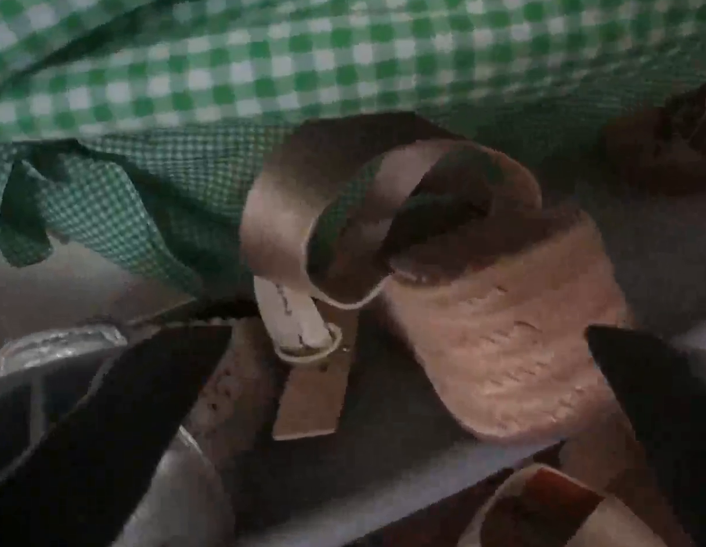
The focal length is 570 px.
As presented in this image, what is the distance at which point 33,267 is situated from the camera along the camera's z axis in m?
0.414

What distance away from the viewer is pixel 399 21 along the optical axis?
0.289 feet

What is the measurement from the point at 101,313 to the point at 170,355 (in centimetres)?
37.8

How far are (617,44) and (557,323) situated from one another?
0.273 ft

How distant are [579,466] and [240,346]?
0.704 ft

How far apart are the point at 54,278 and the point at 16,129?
0.371 metres

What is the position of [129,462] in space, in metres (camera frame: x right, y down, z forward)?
(-0.036, 0.030, 0.092)

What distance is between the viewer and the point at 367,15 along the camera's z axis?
3.46 inches

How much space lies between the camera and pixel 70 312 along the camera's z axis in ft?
1.435

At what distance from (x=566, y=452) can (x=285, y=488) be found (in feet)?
0.619

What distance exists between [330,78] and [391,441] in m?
0.135

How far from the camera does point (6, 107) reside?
88mm

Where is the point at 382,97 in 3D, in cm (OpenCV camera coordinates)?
(0.5, -3.1, 9.7)

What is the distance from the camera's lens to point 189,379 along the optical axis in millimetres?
107

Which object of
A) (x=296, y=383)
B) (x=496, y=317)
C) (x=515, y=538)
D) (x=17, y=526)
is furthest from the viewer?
(x=515, y=538)

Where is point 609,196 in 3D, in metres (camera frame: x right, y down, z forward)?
(0.171, -0.049, 0.359)

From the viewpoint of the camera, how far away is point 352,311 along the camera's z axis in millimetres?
213

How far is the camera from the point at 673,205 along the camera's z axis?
31.6cm

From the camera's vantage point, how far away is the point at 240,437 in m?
0.183

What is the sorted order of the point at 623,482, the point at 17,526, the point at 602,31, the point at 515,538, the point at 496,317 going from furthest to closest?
the point at 623,482 → the point at 515,538 → the point at 496,317 → the point at 602,31 → the point at 17,526

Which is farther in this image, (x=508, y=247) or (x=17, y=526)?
(x=508, y=247)

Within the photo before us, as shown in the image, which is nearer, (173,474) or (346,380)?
(173,474)

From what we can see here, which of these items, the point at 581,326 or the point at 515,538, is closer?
the point at 581,326
